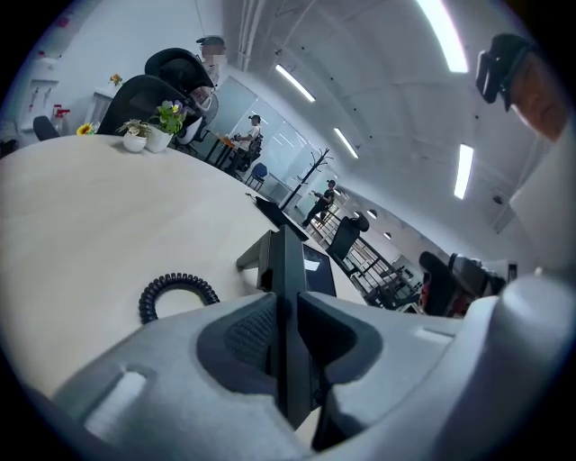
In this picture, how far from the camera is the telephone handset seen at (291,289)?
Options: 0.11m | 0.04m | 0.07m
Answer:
0.11m
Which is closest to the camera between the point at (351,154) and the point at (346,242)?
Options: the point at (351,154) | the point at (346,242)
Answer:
the point at (346,242)
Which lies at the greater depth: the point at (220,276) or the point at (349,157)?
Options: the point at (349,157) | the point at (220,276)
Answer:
the point at (349,157)
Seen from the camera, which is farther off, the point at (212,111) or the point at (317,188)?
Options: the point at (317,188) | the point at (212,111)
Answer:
the point at (317,188)
